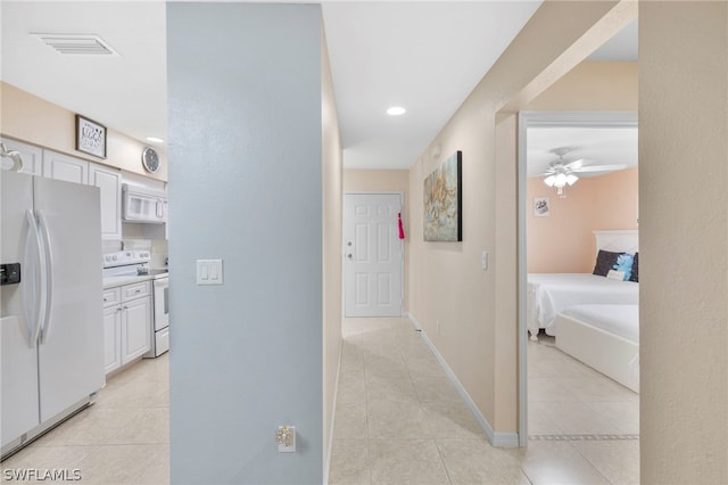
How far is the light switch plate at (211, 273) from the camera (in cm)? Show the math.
Edges: (195, 272), (223, 272)
Real size ≈ 13.1 cm
Size in pixels = 223 − 195 = 28 px
Focal length ≈ 330 px
Depth = focal length × real size / size in pixels = 330 × 13.1 / 28 = 154.4 cm
